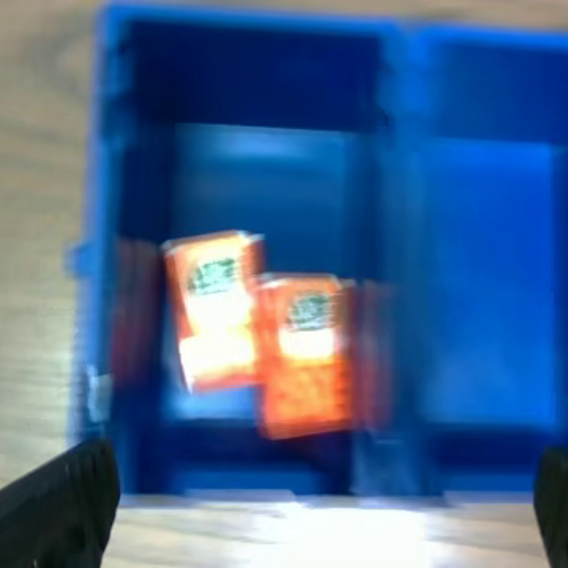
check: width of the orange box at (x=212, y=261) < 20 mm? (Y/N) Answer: N
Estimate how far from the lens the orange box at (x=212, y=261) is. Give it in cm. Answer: The depth is 20.6 cm.
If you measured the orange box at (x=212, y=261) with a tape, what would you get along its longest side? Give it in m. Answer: I'd guess 0.062 m.
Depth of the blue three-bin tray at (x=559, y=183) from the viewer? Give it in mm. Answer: It's roughly 239 mm from the lens.
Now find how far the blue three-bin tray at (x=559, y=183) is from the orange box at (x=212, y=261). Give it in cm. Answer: I'd say 16.4 cm.
